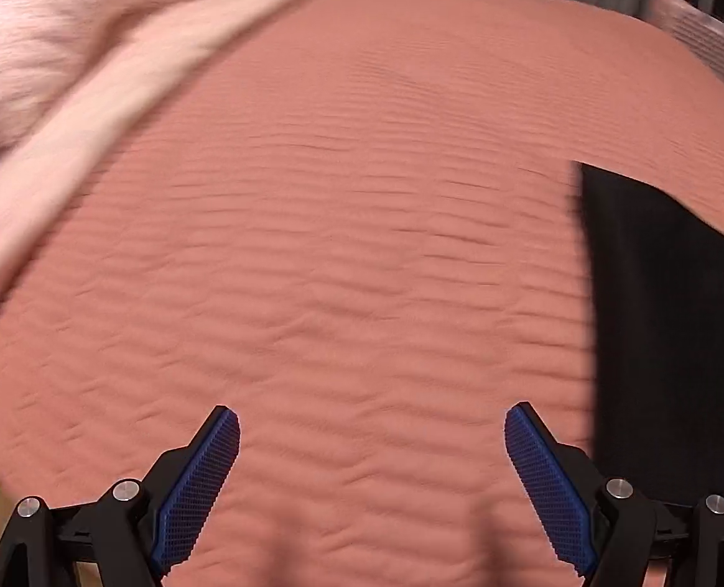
Length of the straight line joining the bed at <344, 238> and the pale pink blanket at <69, 135>?
[A] 35.2 inches
[B] 17.7 inches
Answer: B
If I drew a straight line from the spot at pixel <56, 295> to the spot at pixel <258, 559>, how long would it be?
[A] 6.6 inches
[B] 35.5 inches
[C] 11.5 inches
[D] 20.3 inches
Answer: C
Does the camera see the bed at <344, 238> from a shorter distance than the pale pink blanket at <69, 135>?
[A] Yes
[B] No
Answer: A
Next, the distance between the spot at pixel <44, 320> and the spot at pixel <497, 441>.
[A] 14.7 inches
[B] 7.7 inches
Answer: A
Estimate the real-world distance between the spot at pixel <186, 296> and the spot at pixel <249, 406>.
[A] 3.9 inches
[B] 6.6 inches
Answer: A
